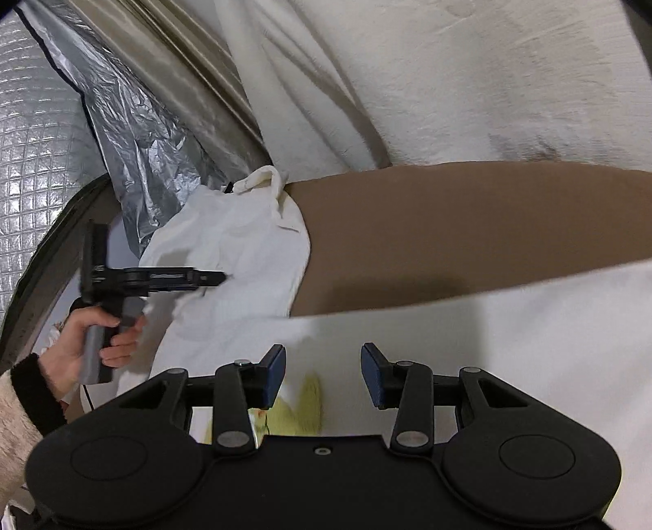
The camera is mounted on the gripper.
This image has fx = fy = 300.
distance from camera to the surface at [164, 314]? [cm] 37.8 cm
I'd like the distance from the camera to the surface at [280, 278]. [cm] 30.0 cm
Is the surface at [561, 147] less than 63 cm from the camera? Yes
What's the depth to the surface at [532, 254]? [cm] 16.8 cm
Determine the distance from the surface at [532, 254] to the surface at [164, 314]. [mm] 420 mm
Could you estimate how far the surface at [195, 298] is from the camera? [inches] 14.2 in
